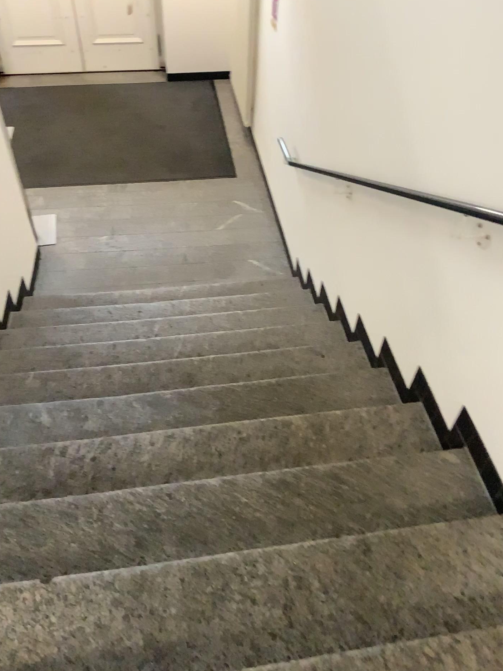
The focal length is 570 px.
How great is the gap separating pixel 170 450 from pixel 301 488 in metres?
0.52

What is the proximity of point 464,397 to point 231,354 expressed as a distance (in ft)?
4.31

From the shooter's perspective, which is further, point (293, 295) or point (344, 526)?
point (293, 295)

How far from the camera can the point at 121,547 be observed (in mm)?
1625

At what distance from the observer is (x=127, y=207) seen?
4.85m

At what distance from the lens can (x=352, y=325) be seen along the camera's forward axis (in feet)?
9.39

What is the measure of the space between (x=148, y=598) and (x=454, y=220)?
1400mm

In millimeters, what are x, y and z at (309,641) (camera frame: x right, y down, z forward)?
(137, 720, 1350)

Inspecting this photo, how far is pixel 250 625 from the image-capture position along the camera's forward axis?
1.36 metres

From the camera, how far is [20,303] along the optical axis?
12.5 ft

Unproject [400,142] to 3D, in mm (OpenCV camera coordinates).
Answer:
(557, -720, 2108)

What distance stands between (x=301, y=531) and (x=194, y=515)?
12.6 inches

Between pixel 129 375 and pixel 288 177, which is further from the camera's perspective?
pixel 288 177

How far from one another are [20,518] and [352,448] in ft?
3.62

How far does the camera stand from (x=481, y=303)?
5.50 feet

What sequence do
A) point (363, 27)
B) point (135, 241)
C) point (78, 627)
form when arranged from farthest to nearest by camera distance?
point (135, 241) > point (363, 27) > point (78, 627)

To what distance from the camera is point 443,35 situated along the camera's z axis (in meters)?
1.73

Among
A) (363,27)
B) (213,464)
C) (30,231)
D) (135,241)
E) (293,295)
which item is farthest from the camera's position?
(135,241)

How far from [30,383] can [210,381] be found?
819mm

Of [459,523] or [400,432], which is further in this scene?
[400,432]

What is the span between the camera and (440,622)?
1329mm

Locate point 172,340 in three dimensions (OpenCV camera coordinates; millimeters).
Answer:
(-424, 30, 3068)

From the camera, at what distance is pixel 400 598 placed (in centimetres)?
142
